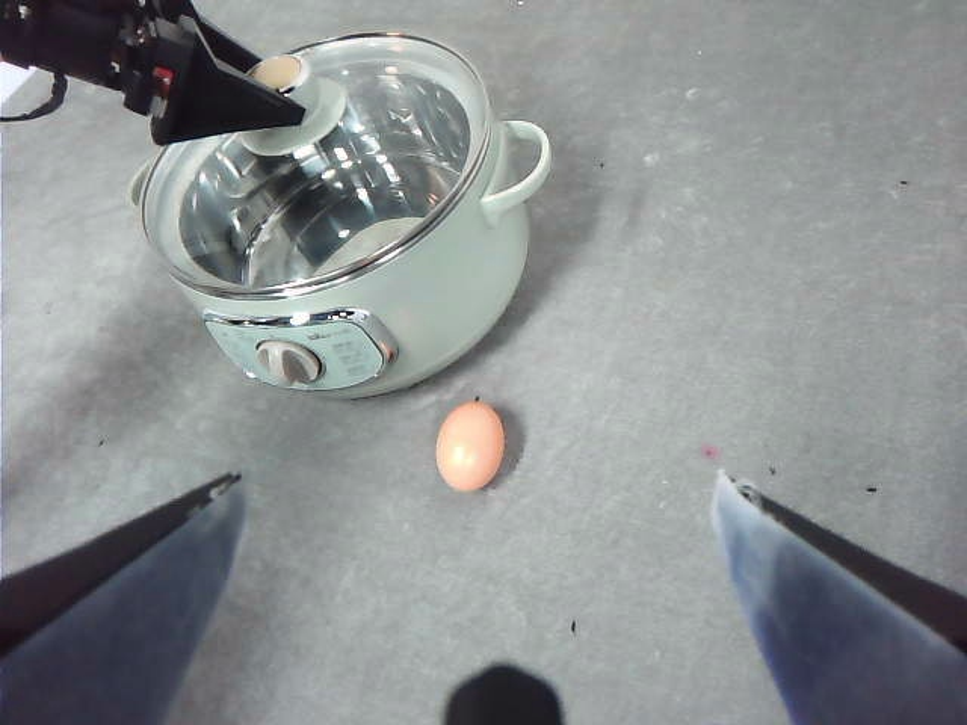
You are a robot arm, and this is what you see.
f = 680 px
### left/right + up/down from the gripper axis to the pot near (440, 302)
33mm to the left / 45mm down

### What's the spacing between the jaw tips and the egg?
281mm

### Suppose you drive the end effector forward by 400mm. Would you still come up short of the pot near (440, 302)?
no

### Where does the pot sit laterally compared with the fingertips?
33mm to the left

